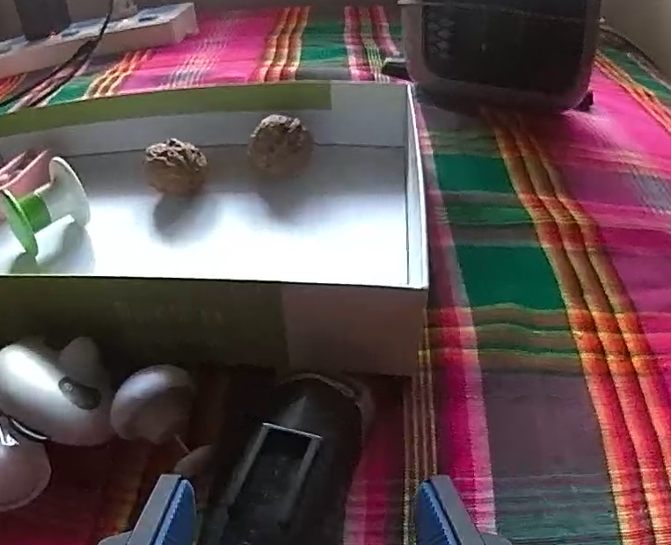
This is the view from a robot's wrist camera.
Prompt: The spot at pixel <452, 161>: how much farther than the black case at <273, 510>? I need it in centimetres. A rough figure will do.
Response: 15cm

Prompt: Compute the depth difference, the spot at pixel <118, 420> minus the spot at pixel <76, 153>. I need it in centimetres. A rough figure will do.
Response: -15cm

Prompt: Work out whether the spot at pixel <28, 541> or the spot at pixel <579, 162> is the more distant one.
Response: the spot at pixel <579, 162>

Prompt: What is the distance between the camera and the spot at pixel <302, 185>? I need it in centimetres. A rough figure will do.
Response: 24cm

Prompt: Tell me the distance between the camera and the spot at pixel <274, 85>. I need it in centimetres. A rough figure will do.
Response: 25cm

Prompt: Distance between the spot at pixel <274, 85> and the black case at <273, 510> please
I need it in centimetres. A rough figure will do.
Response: 20cm

